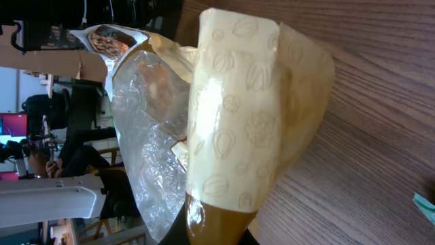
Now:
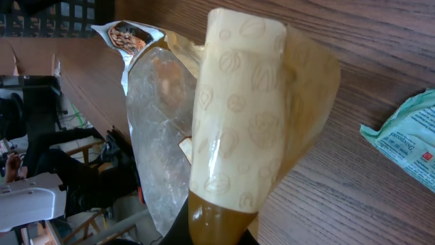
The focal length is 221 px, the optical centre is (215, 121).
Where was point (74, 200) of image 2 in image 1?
[110, 205]
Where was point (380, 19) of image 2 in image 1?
out of view
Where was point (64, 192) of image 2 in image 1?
[104, 196]
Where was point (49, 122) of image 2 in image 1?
[87, 120]
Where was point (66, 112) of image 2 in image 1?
[103, 113]
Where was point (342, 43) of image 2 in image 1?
[401, 108]
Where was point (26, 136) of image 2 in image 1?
[66, 129]
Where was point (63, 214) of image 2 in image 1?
[98, 216]
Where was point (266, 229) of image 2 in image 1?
out of view
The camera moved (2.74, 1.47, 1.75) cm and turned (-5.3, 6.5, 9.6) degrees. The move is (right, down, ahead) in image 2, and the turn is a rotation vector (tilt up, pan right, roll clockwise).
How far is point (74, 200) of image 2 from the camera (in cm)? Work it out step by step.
Match in image 1: (110, 205)
Lens distortion: small
With the camera's turn undone = (110, 205) rotated by (5.3, -6.5, -9.6) degrees = (96, 205)
Parallax in x = 96 - 74 = 22 px
Pixels from centre = 96 - 215 = -119 px
Depth = (focal length * move right - pixels from centre * move ahead) / parallax = (221 * 2.74 - (-119) * 1.75) / 22 = (605.54 - (-208.25)) / 22 = 813.79 / 22 = 37.0 cm
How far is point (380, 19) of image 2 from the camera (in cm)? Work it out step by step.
Match in image 1: out of view, so can't triangulate
Estimated depth ≈ 19.5 cm
